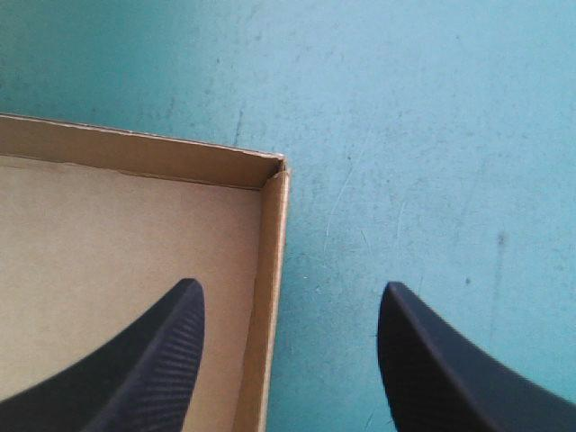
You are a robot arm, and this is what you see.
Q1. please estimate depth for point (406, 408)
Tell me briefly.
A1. Maybe 9.9 cm.

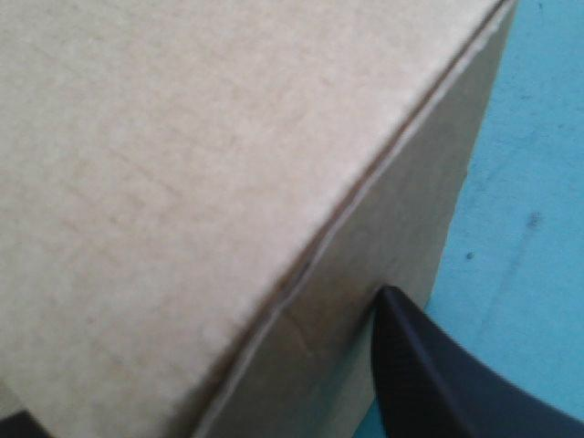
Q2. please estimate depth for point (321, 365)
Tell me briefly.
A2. Maybe 10.0 cm.

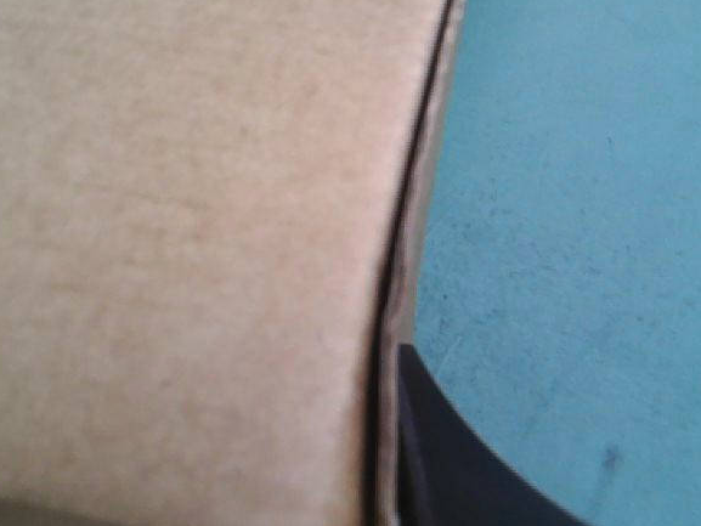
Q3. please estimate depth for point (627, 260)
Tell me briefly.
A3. Maybe 27.0 cm.

